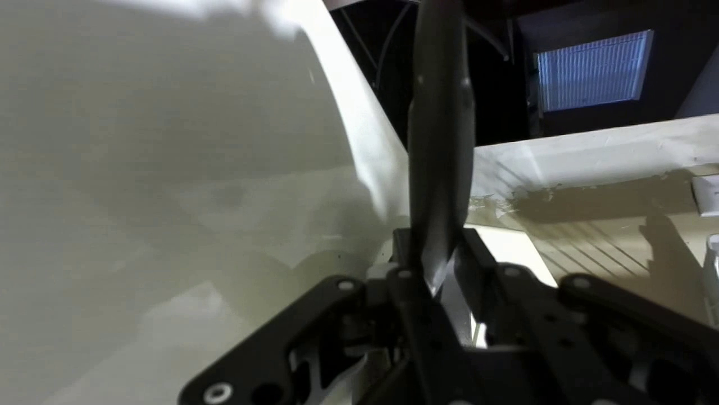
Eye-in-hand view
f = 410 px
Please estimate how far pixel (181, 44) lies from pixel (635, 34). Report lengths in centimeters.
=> 389.4
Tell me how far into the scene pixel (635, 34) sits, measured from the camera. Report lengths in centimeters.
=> 314.7
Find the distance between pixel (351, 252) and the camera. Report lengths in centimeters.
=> 24.8
